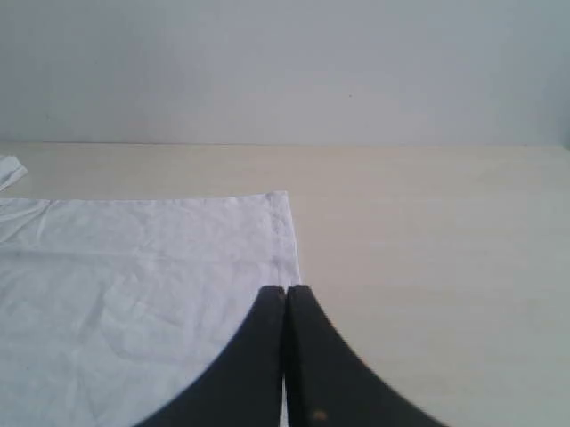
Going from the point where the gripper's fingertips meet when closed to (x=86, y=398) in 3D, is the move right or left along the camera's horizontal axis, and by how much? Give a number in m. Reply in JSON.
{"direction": "left", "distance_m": 0.133}

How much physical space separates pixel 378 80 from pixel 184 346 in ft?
1.458

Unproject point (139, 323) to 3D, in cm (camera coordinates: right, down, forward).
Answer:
(-11.7, 10.3, 35.8)

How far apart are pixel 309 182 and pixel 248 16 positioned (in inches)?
9.09

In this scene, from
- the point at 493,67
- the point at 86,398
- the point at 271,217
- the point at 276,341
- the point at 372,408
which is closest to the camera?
the point at 372,408

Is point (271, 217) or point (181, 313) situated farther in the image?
point (271, 217)

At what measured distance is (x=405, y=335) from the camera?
35.2 centimetres

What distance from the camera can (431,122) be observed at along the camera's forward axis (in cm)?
65.0

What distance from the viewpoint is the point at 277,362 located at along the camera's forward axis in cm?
8.0

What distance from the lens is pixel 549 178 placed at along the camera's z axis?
0.586m

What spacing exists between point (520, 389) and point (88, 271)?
1.205 ft

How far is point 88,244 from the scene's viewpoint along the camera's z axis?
44.6 centimetres

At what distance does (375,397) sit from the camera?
6.8 centimetres

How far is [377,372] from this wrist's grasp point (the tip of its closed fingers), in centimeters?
23.5

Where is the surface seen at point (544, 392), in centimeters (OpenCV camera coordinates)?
(18.3, 13.9, 31.1)

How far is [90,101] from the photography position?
2.123ft

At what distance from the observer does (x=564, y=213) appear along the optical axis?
51.2cm

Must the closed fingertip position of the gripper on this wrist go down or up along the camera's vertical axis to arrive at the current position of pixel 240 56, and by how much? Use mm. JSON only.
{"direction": "up", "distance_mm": 224}

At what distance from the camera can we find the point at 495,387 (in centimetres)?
31.4

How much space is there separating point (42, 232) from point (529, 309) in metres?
0.472

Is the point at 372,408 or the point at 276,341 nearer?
the point at 372,408

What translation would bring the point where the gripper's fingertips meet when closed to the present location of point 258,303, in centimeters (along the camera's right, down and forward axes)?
(-0.5, -0.6, -1.7)

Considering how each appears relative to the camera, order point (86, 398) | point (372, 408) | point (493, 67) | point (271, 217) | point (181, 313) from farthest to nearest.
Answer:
point (493, 67) > point (271, 217) > point (181, 313) > point (86, 398) > point (372, 408)

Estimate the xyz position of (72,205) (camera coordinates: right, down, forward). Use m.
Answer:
(-0.245, 0.011, 0.512)

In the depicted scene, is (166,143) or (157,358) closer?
(157,358)

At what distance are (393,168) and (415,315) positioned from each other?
0.900ft

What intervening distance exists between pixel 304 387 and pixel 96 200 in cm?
50.6
